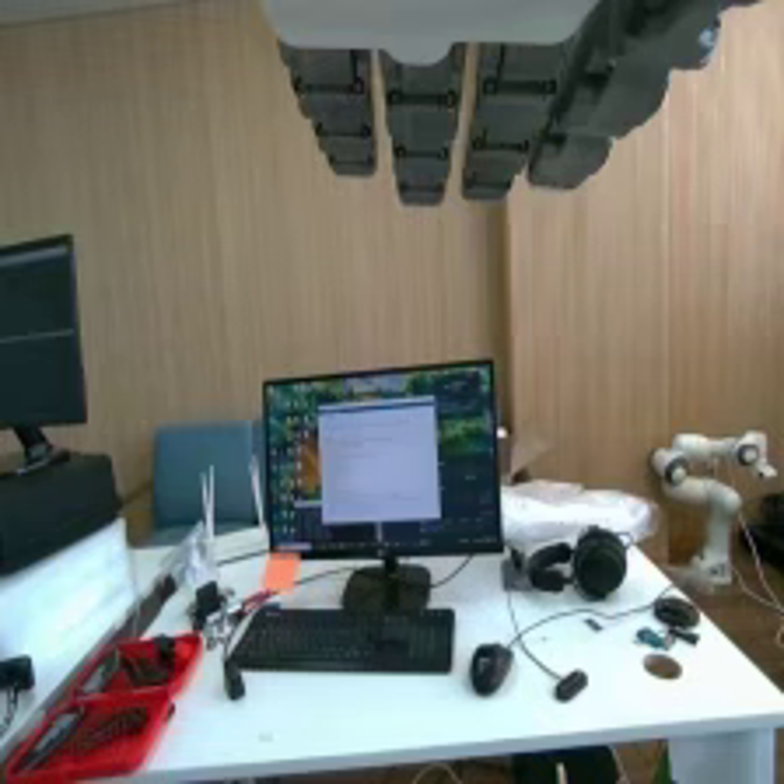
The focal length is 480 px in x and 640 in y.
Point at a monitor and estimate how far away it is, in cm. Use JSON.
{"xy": [383, 463], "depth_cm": 108.7}
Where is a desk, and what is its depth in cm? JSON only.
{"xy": [418, 701], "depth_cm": 81.2}
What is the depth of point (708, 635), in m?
0.886
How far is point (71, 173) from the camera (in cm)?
270.9
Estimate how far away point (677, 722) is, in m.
0.726
